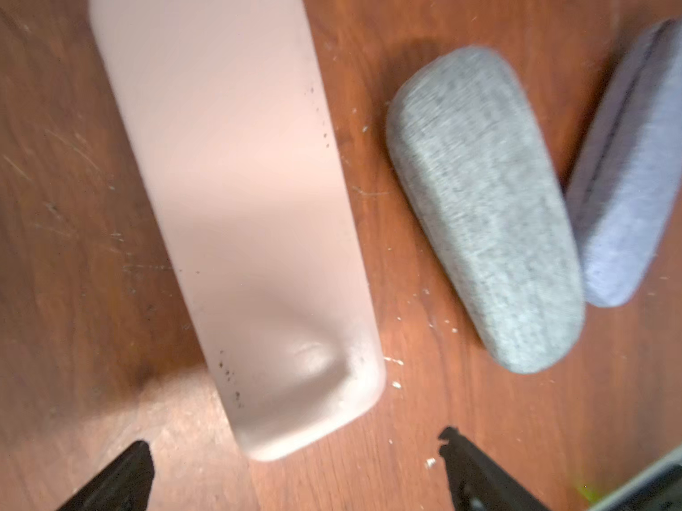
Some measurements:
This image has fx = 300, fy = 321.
Q: How do I reposition the tool tip sideways and up or down so it's aimed at the grey case at (482, 209)?
A: 3.2 inches to the right, 2.0 inches up
Q: Left or right: where is the pink case at (250, 209) relative to the jaws?
A: left
Q: In the gripper's own coordinates, how far up or down is the pink case at (250, 209) from its approach axis?
A: 2.4 inches up
Q: How far away along the pointing direction is the grey case at (482, 209) from the gripper fingertips?
A: around 2.8 inches
